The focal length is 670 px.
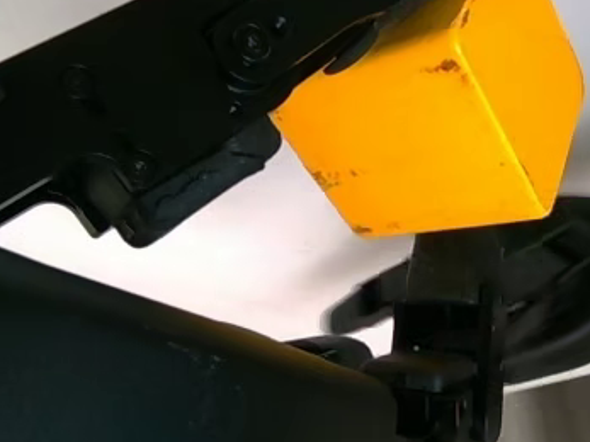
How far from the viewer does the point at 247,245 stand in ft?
1.509

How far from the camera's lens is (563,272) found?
0.937 ft

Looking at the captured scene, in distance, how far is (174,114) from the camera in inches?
3.39

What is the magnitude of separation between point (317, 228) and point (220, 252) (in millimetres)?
74

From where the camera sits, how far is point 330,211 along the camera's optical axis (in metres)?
0.420

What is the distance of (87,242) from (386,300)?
0.202 meters

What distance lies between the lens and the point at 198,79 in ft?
0.289

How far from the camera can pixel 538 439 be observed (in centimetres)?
170.0

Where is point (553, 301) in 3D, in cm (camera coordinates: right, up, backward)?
(11.6, -3.6, -29.2)

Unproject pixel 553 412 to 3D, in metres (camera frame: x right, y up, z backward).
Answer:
(0.689, -0.510, -1.735)

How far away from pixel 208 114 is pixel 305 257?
1.282 ft

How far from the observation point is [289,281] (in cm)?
50.9

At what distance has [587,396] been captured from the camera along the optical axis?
69.07 inches

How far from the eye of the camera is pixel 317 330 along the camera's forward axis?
607 millimetres

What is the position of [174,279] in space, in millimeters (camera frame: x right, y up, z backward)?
(-89, -44, -505)
